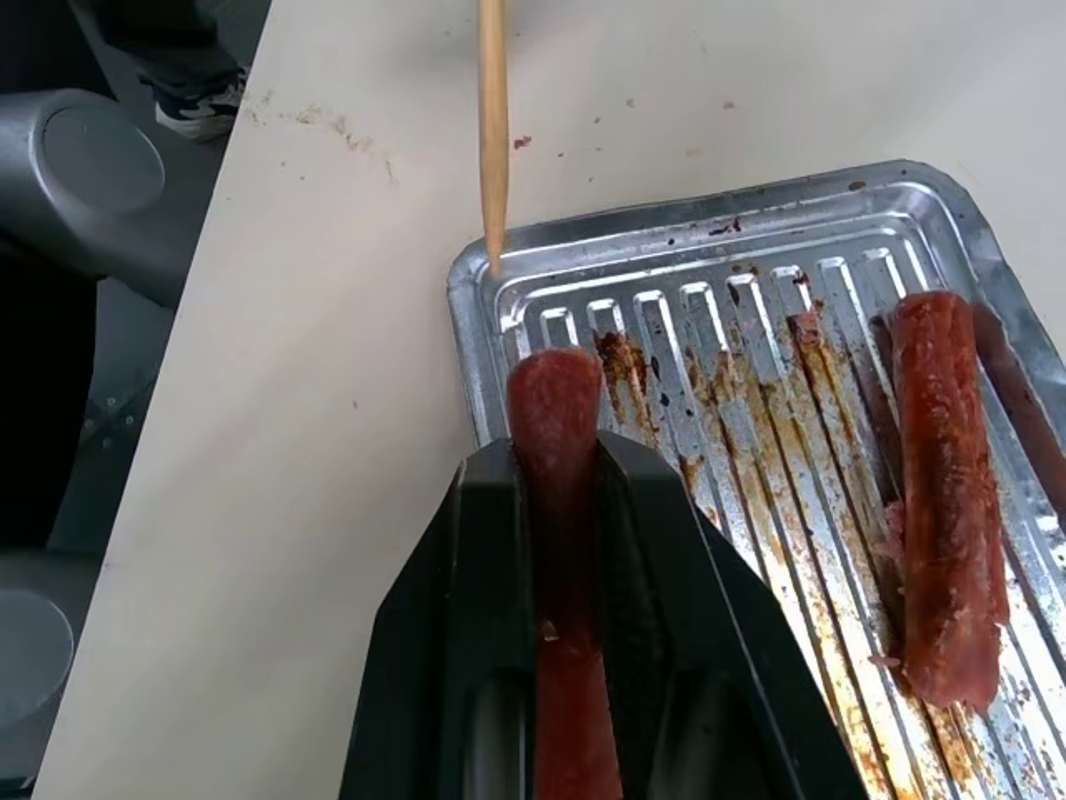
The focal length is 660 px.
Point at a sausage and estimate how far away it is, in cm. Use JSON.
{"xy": [953, 540], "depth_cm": 14.4}
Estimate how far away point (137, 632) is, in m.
0.150
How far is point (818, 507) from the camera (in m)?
0.164
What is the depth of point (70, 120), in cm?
30.6
